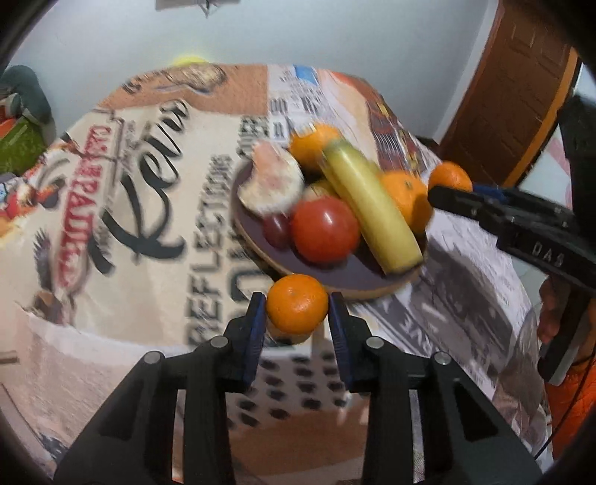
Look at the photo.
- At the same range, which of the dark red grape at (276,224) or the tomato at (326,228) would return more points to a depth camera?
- The tomato
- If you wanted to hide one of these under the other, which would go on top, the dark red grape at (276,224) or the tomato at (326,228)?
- The tomato
